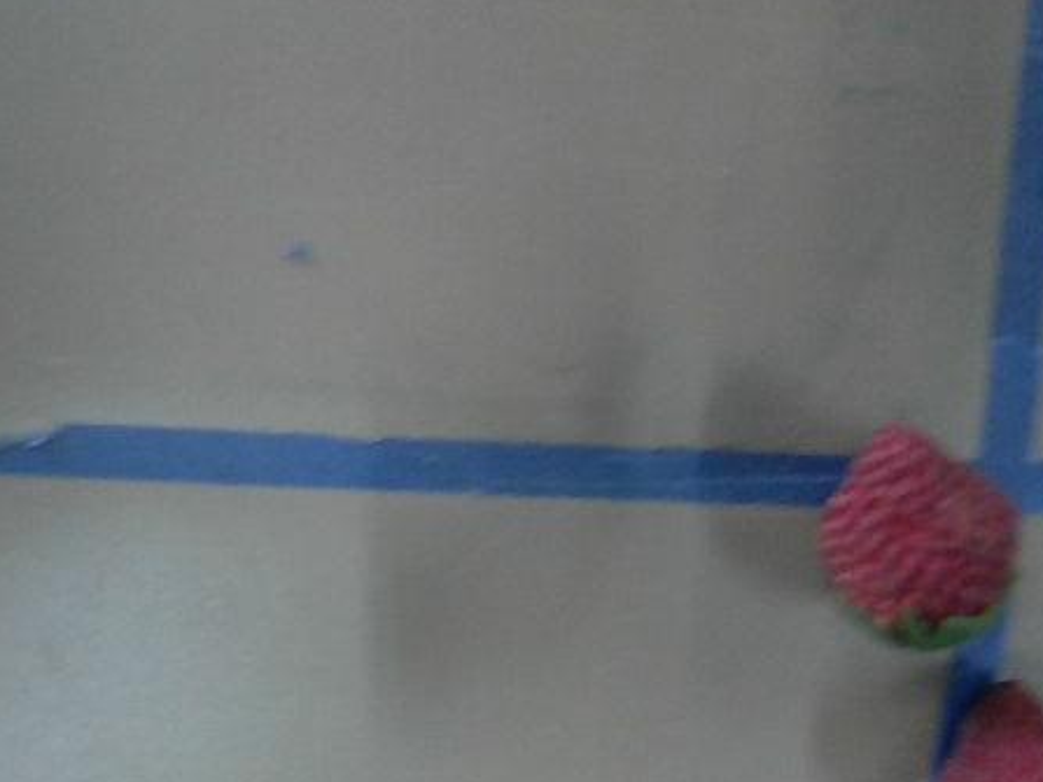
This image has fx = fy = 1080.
### Not the length, the width: how wide is the strawberry at pixel (920, 531)? In inches, please.
Around 1.2 inches.

